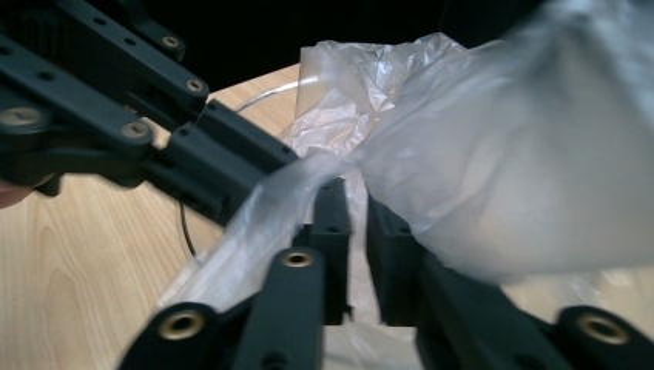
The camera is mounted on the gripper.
What distance separates the point at column 156, row 59 from the camera?
~0.118m
In this photo, does the point at column 235, row 100 lie less than 0.81m from the point the shot was taken from? True or false?
true
How long would a straight line from the point at column 235, row 100 to the point at column 147, row 90 be?
~0.365m
Could you estimate how far the point at column 286, row 285 is from the camera?
~0.061m
the depth at the point at column 147, row 90?
~0.125m
Could you tell me how far apart the point at column 159, row 238 and the point at column 139, row 224 really are?
~0.029m
closer to camera: the point at column 159, row 238 or the point at column 114, row 353?
the point at column 114, row 353
What's the depth to the point at column 139, row 224?
~0.320m
